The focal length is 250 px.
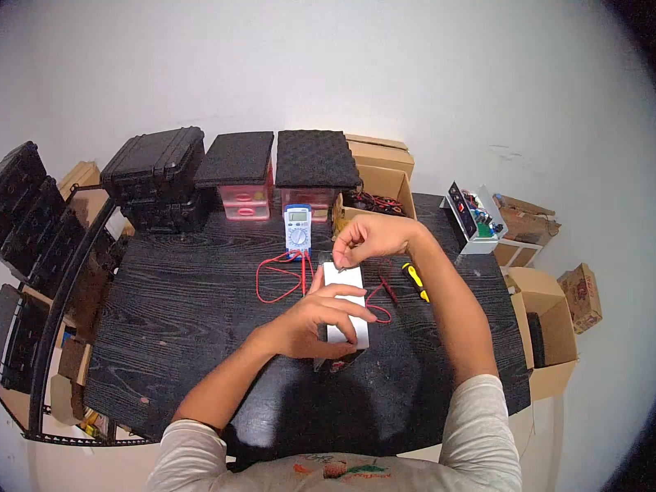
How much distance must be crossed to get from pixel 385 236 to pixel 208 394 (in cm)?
36.8

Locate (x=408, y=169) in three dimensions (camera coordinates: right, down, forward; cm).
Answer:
(33.9, -31.5, 97.9)

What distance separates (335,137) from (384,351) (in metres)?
0.586

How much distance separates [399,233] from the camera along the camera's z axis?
14.16 inches

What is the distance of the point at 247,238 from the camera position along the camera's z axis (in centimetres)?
67.4

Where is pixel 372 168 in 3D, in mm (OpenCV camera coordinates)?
(139, -235, 735)

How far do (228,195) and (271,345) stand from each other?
0.472 meters

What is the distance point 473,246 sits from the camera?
0.695 m

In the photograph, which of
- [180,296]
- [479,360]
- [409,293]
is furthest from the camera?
[409,293]

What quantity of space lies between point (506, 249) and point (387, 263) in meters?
1.452

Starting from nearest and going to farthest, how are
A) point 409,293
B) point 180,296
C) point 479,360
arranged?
point 479,360 < point 180,296 < point 409,293

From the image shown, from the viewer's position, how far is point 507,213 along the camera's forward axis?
4.489 ft

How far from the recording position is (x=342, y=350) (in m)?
0.323

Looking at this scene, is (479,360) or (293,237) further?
(293,237)

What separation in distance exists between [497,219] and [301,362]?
2.380 ft

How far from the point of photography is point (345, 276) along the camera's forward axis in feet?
1.294

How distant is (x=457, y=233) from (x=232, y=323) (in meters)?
0.721

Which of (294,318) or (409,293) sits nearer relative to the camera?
(294,318)

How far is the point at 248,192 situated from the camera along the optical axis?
64.4cm

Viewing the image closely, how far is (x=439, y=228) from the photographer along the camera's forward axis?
77.1 centimetres

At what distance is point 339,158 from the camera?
2.051 feet

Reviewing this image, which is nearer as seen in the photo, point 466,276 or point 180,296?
point 180,296

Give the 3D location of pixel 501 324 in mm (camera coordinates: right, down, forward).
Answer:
(527, 231, 594)
